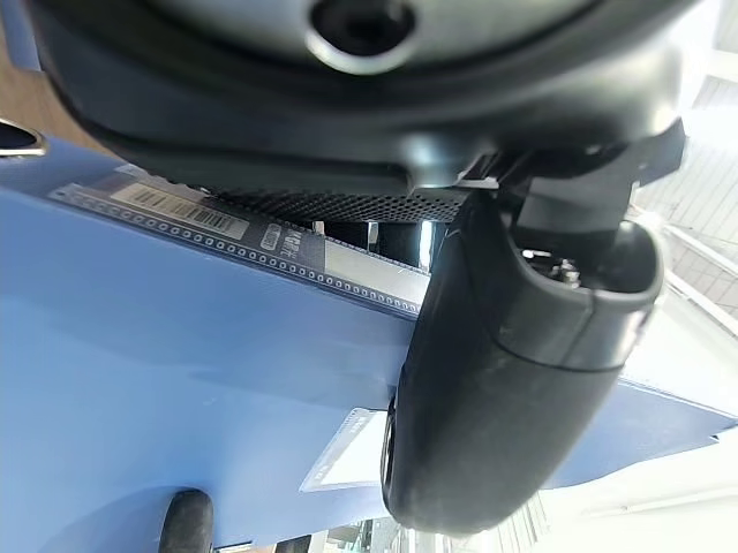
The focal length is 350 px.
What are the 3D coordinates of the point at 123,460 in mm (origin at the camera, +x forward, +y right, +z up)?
(132, -98, -64)

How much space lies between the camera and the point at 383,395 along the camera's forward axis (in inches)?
4.35

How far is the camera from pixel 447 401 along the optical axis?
0.069 metres

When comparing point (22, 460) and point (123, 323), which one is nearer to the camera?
point (123, 323)

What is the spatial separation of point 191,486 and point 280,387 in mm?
83

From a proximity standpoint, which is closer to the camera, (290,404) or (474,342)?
(474,342)

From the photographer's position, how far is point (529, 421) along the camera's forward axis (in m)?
0.065

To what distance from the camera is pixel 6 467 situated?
0.126 m

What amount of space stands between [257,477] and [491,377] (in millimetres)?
135

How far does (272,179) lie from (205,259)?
0.092 feet

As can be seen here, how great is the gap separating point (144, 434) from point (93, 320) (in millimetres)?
56

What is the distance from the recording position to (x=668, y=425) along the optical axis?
0.160m

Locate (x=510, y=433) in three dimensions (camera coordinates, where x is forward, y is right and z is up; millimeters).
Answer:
(68, 24, -28)

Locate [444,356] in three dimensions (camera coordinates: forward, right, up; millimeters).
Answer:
(67, 11, -13)

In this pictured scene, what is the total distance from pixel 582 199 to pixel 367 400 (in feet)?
0.277

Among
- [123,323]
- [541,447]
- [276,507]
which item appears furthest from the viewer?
[276,507]

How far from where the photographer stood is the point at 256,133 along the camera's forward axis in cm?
5.3

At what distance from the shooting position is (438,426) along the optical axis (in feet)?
0.242

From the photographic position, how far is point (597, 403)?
6.4 centimetres

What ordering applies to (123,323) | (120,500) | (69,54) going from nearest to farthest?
(69,54) < (123,323) < (120,500)

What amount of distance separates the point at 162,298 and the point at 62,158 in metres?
0.041

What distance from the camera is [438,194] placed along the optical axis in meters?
0.077
